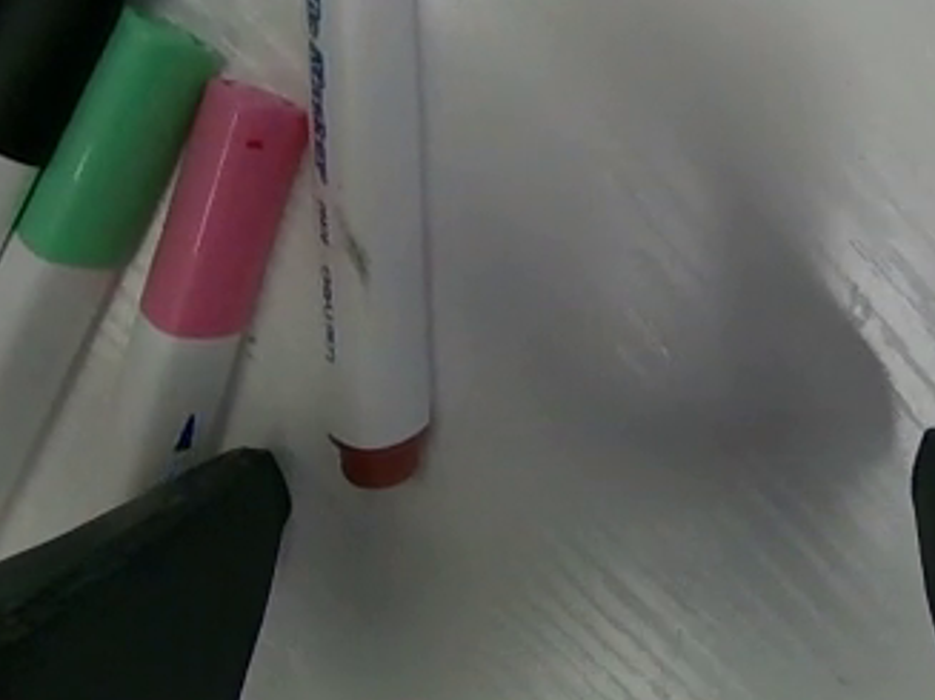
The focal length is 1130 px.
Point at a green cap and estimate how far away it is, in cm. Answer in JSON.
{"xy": [98, 192], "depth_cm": 13.2}
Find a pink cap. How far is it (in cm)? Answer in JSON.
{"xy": [244, 150], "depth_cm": 13.3}
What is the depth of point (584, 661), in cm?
16.2
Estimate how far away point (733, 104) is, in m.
0.145
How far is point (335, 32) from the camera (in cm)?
13.4
